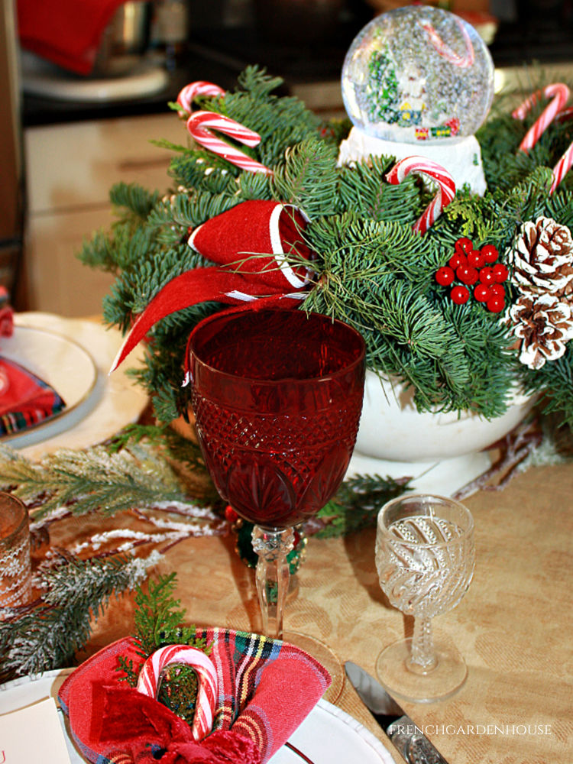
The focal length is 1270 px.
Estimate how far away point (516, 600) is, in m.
0.852
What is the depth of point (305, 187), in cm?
83.5
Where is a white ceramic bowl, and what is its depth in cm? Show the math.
Position in the image: (425, 428)
Edge pixels: (360, 422), (518, 423)
Size in pixels = √((518 - 360)² + (423 - 422)²) = 158 px
Physical size ≈ 11.1 cm
Depth = focal length × physical size / size in pixels = 1270 × 11.1 / 158 = 89.2 cm
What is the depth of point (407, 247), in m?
0.801
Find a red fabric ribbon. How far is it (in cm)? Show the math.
Position in the image: (239, 265)
Edge pixels: (111, 369), (305, 222)
Size in pixels = √((305 - 111)² + (369 - 222)²) = 243 px
Physical size ≈ 15.6 cm
Depth = focal length × physical size / size in pixels = 1270 × 15.6 / 243 = 81.5 cm
